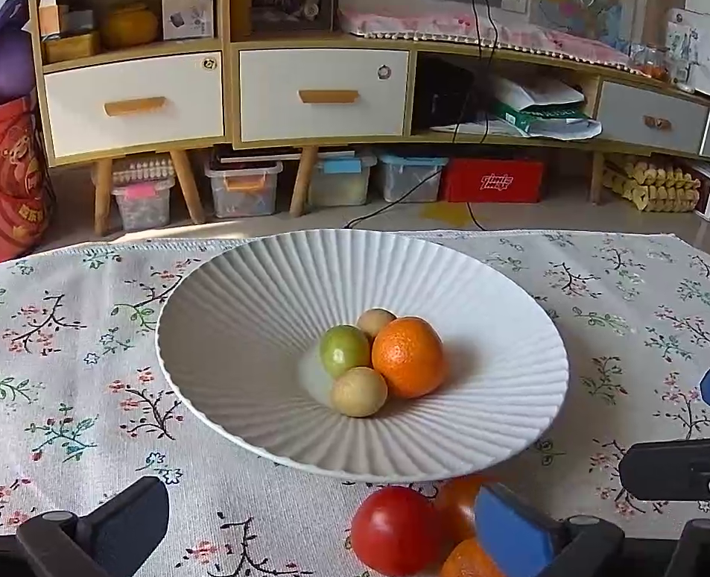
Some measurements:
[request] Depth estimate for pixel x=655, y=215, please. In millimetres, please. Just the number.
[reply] 1509
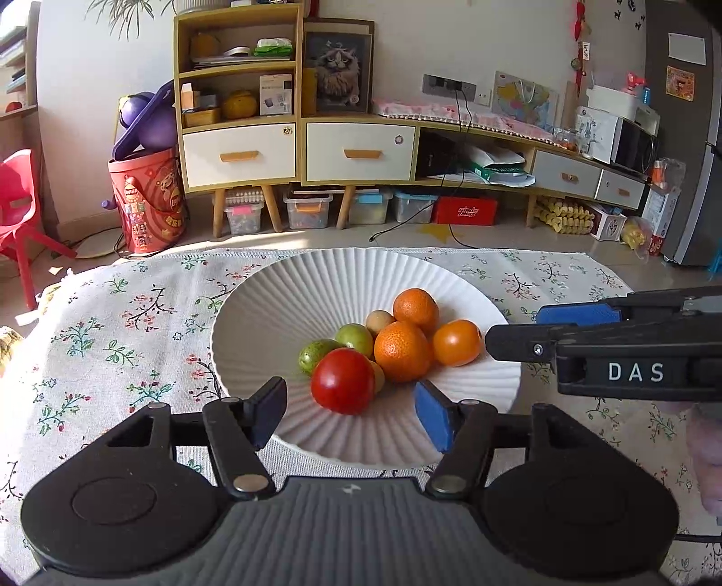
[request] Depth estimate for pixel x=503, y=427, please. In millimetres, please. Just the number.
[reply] 85
